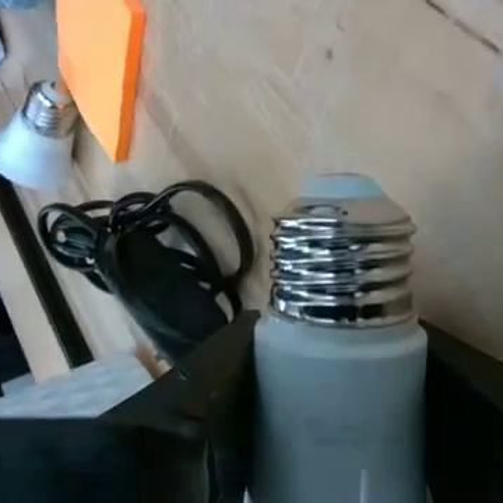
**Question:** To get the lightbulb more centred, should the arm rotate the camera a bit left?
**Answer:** no

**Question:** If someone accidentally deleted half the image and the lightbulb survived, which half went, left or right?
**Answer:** left

